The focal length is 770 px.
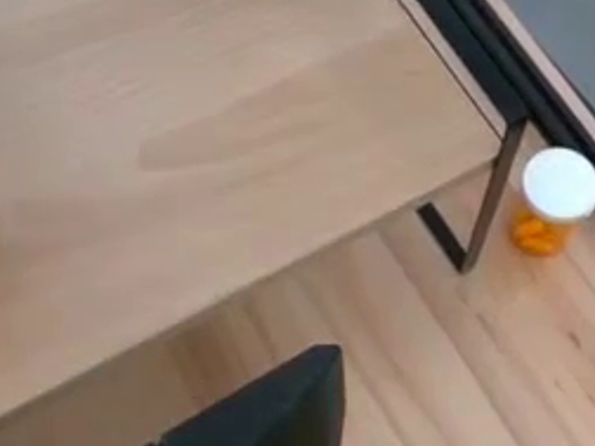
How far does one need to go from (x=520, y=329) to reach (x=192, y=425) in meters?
0.401

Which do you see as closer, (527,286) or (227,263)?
(227,263)

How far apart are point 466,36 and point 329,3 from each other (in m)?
0.069

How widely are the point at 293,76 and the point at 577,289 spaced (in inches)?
8.87

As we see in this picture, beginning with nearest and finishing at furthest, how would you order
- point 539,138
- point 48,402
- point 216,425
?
point 216,425 < point 48,402 < point 539,138

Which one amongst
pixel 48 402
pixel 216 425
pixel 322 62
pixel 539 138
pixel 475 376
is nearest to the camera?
pixel 216 425

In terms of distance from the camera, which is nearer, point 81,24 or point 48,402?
point 48,402

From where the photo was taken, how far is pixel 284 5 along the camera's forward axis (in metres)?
0.387

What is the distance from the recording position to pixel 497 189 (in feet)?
1.270

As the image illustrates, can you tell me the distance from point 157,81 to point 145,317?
0.369ft

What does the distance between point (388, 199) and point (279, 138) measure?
57mm

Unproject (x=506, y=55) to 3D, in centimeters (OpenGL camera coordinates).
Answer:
(14.5, 11.7, -52.1)

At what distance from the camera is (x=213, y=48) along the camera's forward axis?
379 mm

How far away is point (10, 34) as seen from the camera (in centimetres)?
38.7

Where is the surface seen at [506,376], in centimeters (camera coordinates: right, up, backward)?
(12.4, -9.1, -44.1)

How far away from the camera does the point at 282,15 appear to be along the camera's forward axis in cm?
38.5

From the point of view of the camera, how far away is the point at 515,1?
1608mm

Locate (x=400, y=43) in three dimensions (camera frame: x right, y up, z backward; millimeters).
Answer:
(51, 87, -375)

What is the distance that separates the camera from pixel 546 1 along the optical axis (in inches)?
63.18

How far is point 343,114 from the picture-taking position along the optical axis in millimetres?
359

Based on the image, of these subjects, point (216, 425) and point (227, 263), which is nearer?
point (216, 425)

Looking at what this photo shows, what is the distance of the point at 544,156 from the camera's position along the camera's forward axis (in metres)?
0.425

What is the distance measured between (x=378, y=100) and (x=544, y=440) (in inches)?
8.64
